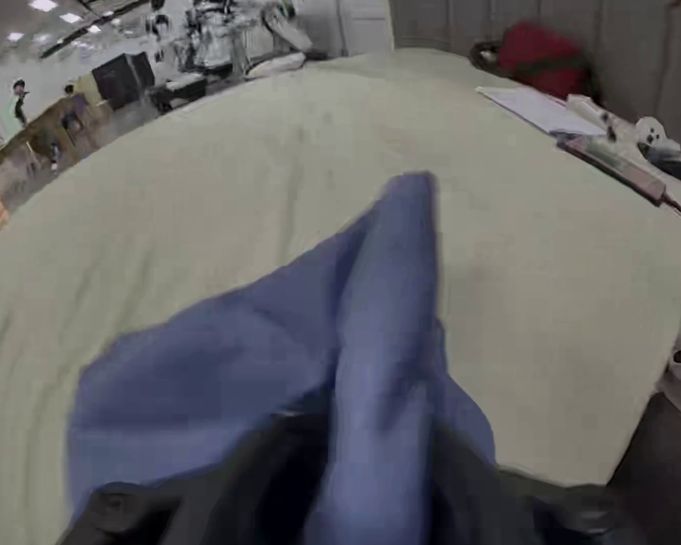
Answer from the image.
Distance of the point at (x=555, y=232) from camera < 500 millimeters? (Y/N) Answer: Y.
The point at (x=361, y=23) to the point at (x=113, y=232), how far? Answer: Roughly 3226 millimeters.
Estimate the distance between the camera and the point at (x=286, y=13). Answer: Roughly 1756 millimeters.
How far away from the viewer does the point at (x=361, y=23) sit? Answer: Roughly 2276 millimeters.
